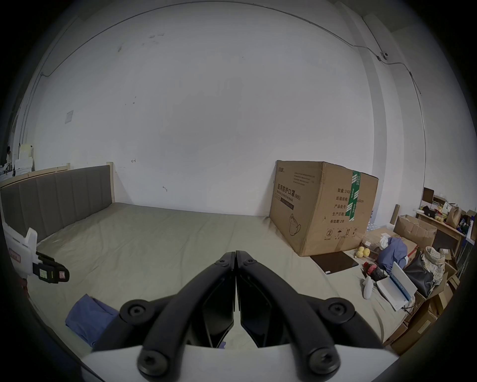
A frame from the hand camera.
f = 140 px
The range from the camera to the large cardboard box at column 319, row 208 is 58.9 cm.
